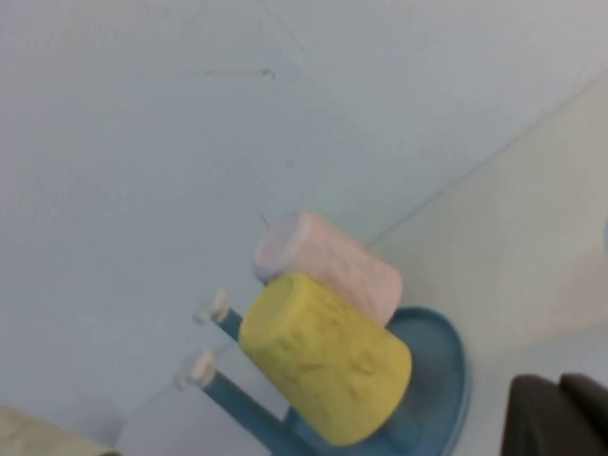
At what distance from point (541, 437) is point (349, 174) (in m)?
0.55

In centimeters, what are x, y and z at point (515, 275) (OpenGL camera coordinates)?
(15.5, -3.5, -47.5)

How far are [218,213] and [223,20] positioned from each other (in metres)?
0.19

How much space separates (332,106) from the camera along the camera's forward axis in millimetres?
598

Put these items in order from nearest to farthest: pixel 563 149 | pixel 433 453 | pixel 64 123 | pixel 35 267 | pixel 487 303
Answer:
pixel 433 453 < pixel 487 303 < pixel 563 149 < pixel 64 123 < pixel 35 267

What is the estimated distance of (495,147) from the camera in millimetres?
612

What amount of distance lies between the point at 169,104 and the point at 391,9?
0.22 meters

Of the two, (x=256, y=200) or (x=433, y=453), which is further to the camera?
(x=256, y=200)

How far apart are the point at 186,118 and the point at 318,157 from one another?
130mm

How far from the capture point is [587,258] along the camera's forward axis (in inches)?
17.13

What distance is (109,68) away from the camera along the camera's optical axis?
59.4 centimetres

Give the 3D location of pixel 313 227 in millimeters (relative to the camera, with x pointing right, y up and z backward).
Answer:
(6, 0, -430)

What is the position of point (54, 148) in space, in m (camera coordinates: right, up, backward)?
(-0.245, 0.078, -0.640)

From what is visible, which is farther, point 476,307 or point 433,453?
point 476,307

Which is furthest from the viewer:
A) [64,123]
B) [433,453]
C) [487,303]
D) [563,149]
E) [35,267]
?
[35,267]

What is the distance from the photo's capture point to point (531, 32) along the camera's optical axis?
55.6cm

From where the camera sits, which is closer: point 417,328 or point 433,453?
point 433,453

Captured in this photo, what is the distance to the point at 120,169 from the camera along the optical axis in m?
0.65

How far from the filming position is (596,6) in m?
0.54

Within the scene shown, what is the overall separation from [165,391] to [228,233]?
25.2cm

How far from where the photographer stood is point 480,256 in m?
0.52

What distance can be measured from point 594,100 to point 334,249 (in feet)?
0.92

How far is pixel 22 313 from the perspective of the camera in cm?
75.5
